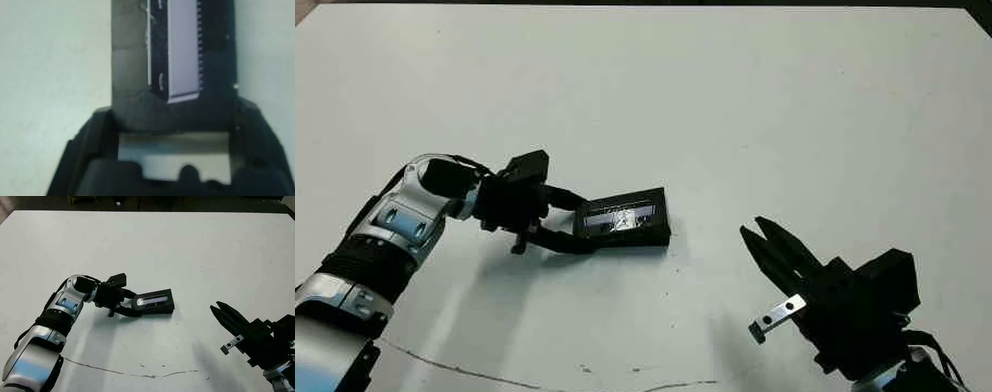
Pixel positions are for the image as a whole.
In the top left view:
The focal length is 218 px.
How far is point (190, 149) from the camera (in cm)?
11.2
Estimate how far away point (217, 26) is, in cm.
9.6
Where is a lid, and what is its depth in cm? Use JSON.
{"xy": [173, 28], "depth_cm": 9.8}
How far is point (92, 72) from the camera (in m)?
0.13
